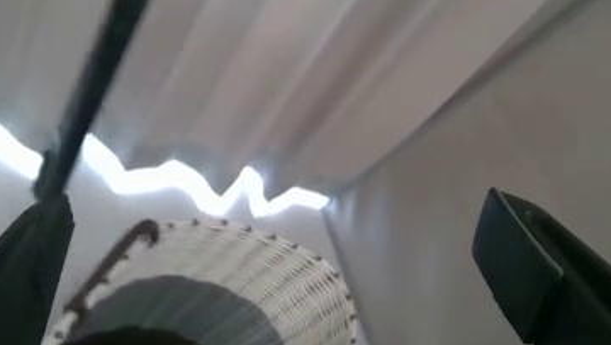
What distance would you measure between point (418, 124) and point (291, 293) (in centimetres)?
70.1

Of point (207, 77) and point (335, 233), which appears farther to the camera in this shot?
point (335, 233)

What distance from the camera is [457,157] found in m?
1.298

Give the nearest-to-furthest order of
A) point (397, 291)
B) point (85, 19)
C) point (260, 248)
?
point (260, 248) → point (85, 19) → point (397, 291)

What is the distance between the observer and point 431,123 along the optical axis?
1.368m

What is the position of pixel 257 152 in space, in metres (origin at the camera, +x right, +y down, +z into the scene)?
(-0.113, -0.045, 1.236)

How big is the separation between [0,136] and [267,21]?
55.5cm

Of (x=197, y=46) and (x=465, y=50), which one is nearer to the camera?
(x=197, y=46)

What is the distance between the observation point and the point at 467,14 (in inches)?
44.82

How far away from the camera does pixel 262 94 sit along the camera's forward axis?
1.125 meters

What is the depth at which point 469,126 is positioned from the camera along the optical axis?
4.263 feet

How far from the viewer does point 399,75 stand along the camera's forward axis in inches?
47.71

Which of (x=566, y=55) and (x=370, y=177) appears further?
(x=370, y=177)

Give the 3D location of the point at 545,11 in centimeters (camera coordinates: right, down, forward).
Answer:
(47.7, -32.2, 119.9)

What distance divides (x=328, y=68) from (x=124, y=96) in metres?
0.408

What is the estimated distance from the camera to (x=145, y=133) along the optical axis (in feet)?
3.651

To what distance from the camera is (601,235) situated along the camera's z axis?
3.469 feet

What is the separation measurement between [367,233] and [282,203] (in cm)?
22.9

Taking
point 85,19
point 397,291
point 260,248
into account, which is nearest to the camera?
point 260,248

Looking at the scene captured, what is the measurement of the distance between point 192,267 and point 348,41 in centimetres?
58.2

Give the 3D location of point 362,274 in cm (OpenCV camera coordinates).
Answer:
(13.8, 25.7, 139.0)

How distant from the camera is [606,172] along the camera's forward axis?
1.084m

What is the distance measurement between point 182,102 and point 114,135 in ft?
0.538
